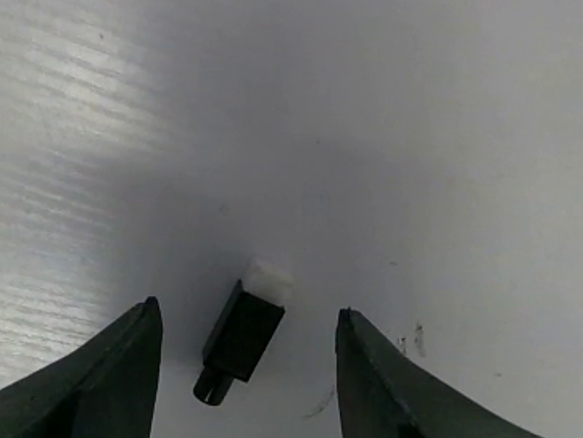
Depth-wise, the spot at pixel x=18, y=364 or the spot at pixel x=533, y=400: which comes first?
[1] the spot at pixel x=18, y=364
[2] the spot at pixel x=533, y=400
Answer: 1
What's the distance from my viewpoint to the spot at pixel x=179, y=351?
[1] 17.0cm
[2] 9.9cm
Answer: 1
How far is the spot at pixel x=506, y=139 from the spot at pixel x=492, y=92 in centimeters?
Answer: 1.3cm
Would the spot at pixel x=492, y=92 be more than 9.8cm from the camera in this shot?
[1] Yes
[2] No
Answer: 1
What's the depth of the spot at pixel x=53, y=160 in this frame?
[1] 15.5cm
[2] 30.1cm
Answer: 1
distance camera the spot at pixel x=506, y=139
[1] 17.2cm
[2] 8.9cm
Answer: 1
